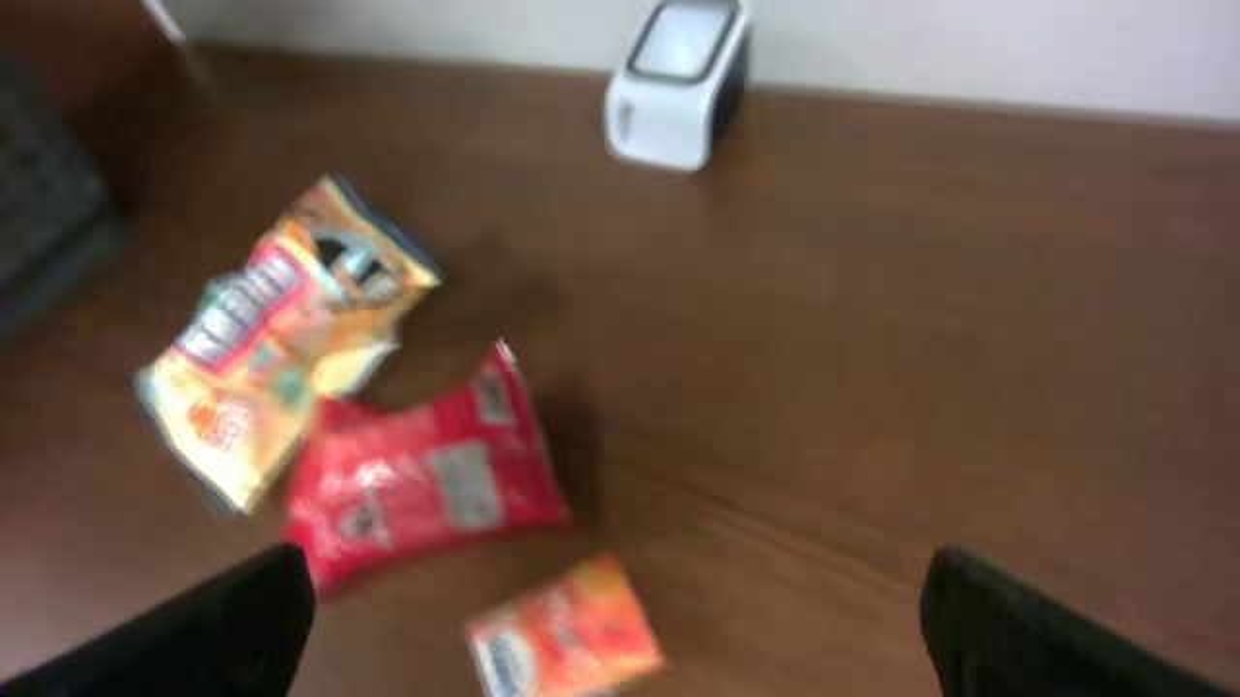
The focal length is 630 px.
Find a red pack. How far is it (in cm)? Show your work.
Position in the image: (419, 481)
Edges: (290, 513), (540, 430)
Apparent size = √((540 - 290)² + (513 - 430)²) = 263 px
Actual size ≈ 14.2 cm
Distance = focal length × actual size / apparent size = 630 × 14.2 / 263 = 34.0 cm
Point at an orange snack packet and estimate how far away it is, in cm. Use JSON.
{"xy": [562, 645], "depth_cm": 27.6}
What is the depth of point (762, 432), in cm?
35.4
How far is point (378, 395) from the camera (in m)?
0.416
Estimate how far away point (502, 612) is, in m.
0.285
